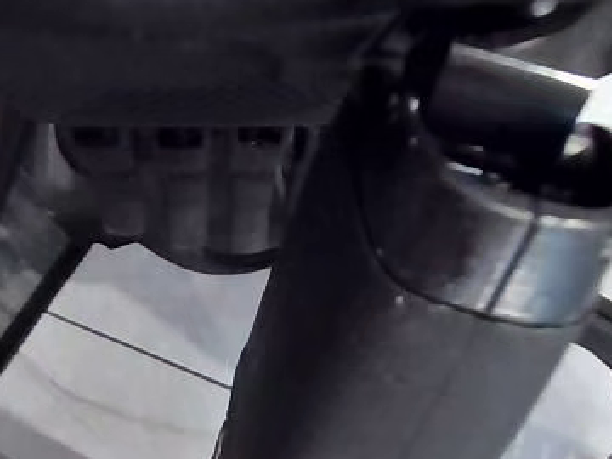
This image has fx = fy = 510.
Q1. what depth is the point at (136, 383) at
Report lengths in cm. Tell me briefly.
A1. Seen from the camera, the point at (136, 383) lies at a depth of 88.7 centimetres.

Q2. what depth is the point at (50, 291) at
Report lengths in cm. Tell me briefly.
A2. Seen from the camera, the point at (50, 291) lies at a depth of 104.7 centimetres.

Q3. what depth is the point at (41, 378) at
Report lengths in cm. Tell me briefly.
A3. Seen from the camera, the point at (41, 378) lies at a depth of 92.8 centimetres.

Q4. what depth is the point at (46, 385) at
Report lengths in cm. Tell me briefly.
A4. Seen from the camera, the point at (46, 385) lies at a depth of 91.4 centimetres.

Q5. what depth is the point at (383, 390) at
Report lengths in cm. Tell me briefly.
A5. Seen from the camera, the point at (383, 390) lies at a depth of 5.4 centimetres.

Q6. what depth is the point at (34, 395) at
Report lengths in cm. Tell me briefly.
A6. Seen from the camera, the point at (34, 395) lies at a depth of 90.7 centimetres.

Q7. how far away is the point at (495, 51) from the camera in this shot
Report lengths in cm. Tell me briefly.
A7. In this image, the depth of the point at (495, 51) is roughly 5.2 centimetres.

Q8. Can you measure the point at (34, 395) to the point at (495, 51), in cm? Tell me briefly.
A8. From the point at (34, 395) to the point at (495, 51) it is 104.9 centimetres.

